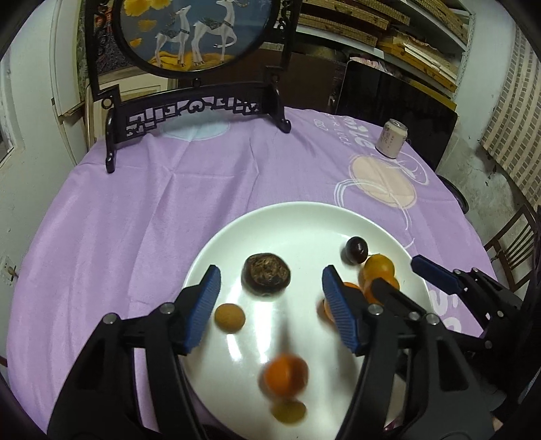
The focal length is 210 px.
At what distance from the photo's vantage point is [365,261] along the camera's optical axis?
8.77 inches

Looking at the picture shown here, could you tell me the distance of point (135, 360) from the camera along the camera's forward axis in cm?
12.2

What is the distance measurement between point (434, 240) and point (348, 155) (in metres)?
0.248

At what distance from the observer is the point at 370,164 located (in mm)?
399

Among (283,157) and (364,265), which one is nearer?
(364,265)

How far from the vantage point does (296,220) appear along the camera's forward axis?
0.233m

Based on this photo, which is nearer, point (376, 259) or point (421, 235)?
point (376, 259)

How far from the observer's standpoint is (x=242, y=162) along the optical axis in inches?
13.06

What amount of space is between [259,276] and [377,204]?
245 mm

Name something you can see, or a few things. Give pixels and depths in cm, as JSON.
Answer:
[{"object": "dark wrinkled fruit", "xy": [266, 276], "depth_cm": 17.4}, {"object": "pink can", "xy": [392, 137], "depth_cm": 41.3}, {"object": "white plate", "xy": [298, 220], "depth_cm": 23.3}, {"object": "blurred orange fruit", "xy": [286, 374], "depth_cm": 11.4}, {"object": "small tan fruit", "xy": [230, 317], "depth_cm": 14.9}]

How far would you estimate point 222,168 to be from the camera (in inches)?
12.48

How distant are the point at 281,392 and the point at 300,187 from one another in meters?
0.264

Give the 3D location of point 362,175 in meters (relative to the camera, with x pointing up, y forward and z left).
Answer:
(0.075, 0.365, -0.176)

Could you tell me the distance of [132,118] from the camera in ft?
0.992

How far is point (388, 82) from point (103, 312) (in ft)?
4.503

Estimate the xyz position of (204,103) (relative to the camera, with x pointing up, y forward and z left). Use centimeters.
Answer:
(22.8, 36.8, 13.6)

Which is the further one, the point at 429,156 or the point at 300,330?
the point at 429,156

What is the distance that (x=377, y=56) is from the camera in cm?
82.3
